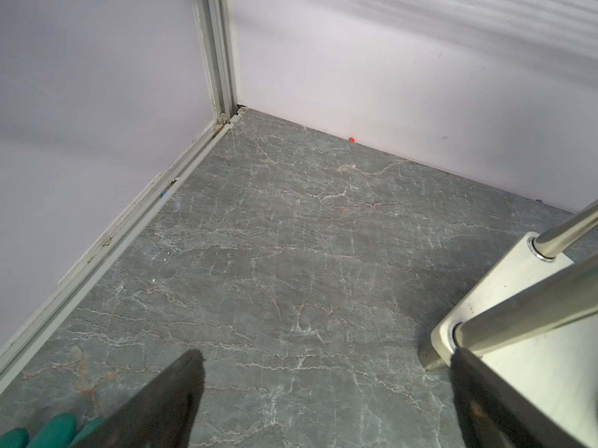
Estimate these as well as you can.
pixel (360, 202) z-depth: 36 cm.
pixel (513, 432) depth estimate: 6 cm.
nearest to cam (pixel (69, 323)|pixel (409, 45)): Pixel (69, 323).
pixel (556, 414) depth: 17 cm.
